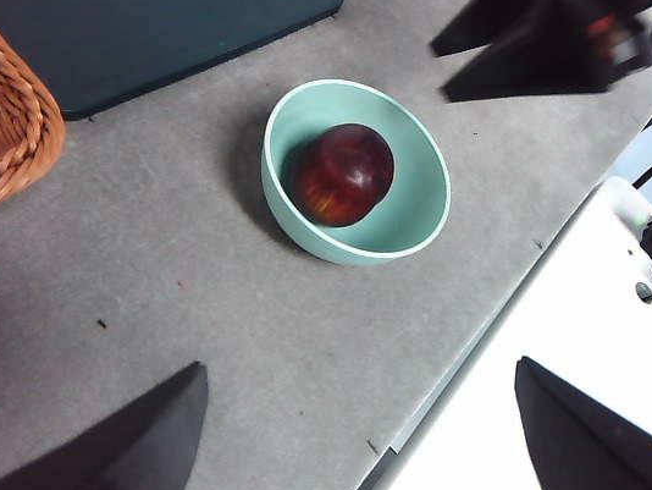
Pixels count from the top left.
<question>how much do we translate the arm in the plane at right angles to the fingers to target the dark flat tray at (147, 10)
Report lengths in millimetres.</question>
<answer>Left: 143 millimeters, up: 85 millimeters</answer>
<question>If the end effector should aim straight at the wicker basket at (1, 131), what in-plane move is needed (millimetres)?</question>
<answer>Left: 167 millimeters, up: 29 millimeters</answer>
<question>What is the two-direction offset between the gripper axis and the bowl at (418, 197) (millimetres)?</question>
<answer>Right: 35 millimeters, down: 30 millimeters</answer>
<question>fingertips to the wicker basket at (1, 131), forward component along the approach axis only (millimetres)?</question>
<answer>153 millimeters</answer>
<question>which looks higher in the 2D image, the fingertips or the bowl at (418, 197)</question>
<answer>The bowl at (418, 197)</answer>
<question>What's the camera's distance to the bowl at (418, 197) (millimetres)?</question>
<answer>366 millimeters</answer>
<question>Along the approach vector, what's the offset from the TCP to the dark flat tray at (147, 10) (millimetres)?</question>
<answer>292 millimeters</answer>
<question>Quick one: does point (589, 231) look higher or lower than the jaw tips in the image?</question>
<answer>Higher</answer>
